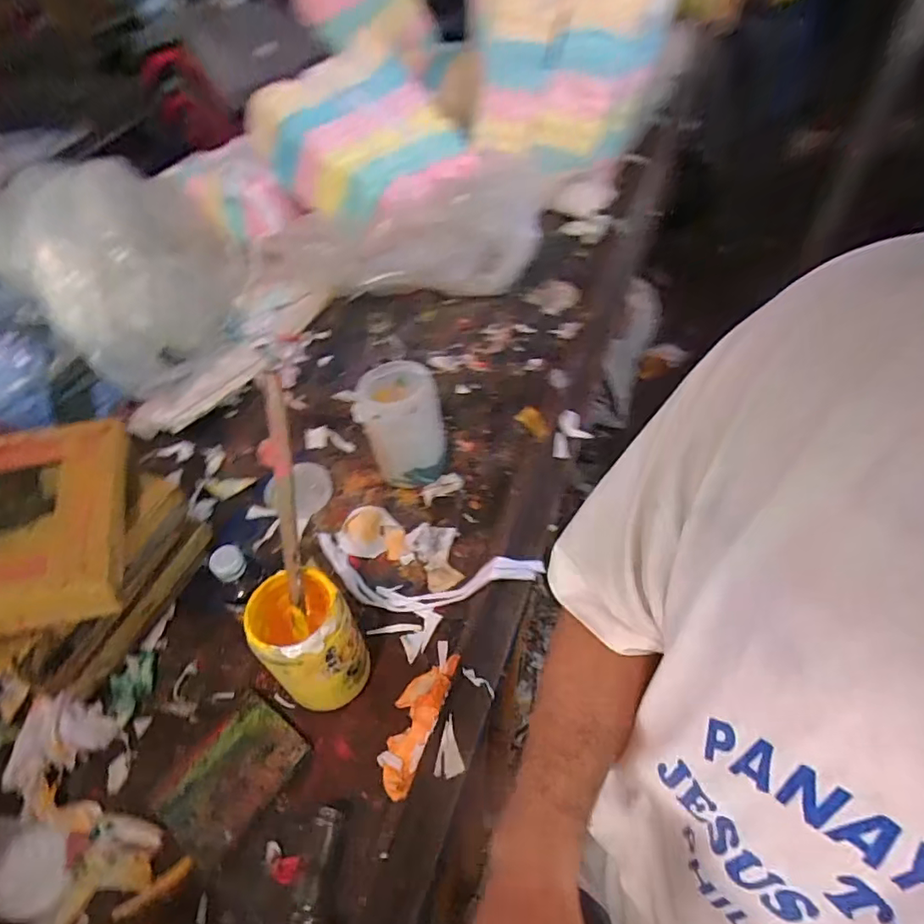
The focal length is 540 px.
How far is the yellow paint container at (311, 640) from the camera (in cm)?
54.9
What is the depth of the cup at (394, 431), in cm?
69.4
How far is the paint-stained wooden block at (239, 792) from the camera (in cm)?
54.6
